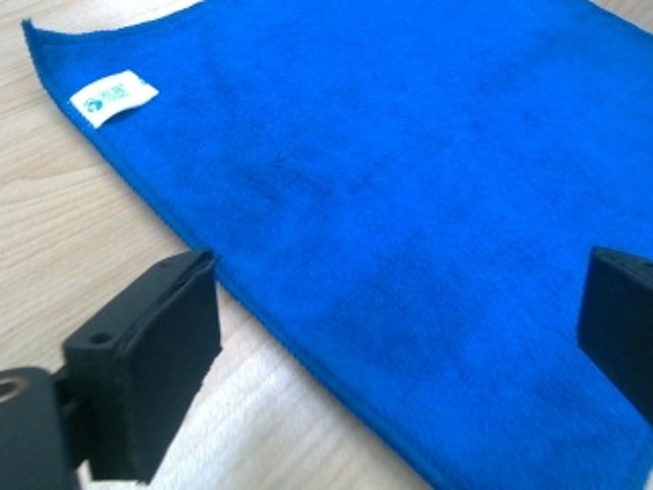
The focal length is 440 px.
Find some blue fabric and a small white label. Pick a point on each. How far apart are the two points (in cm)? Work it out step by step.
Blue fabric: at (400, 148), depth ≈ 21.1 cm
Small white label: at (121, 92), depth ≈ 20.8 cm
Offset across the image ≈ 13.5 cm
Depth offset = 21.1 - 20.8 = 0.3 cm
Straight-line distance = √(offset across the image² + depth offset²) = √(13.5² + 0.3²) = 13.5 cm
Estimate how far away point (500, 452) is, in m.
0.15
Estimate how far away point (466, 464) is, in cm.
14.4
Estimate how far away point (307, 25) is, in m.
0.25
